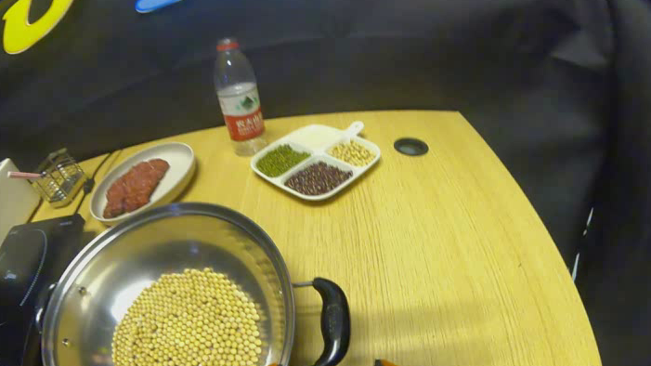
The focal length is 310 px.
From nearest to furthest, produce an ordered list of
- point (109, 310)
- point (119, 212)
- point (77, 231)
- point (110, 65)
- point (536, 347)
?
point (536, 347) < point (109, 310) < point (77, 231) < point (119, 212) < point (110, 65)

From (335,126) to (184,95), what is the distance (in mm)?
320

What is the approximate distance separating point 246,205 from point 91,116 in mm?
516

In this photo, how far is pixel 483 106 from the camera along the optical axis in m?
0.549

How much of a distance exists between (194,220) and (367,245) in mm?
185

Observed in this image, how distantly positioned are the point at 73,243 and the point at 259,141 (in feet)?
1.139

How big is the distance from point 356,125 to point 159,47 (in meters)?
0.423

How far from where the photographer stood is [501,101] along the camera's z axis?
1.738ft

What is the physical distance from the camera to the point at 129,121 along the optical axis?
56.3cm

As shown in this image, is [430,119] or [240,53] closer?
[240,53]

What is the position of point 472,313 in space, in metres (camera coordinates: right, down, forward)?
(0.143, 0.133, 0.233)

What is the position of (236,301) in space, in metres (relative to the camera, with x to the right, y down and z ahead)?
(-0.085, 0.123, 0.249)

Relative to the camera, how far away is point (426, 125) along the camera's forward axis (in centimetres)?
52.7

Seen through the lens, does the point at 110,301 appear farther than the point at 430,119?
No

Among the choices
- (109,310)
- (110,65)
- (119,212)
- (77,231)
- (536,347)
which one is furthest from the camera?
(110,65)

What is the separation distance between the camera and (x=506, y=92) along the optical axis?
0.513 m

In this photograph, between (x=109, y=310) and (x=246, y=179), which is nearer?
(x=109, y=310)

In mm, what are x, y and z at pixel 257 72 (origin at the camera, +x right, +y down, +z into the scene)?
(-124, -244, 526)

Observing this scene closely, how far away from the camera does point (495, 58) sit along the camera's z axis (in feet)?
1.550

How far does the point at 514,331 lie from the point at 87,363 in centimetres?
43.5

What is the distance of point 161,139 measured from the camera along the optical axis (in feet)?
2.004

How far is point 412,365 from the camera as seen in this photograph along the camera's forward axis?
19.9 centimetres

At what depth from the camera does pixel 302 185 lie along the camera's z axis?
1.286ft
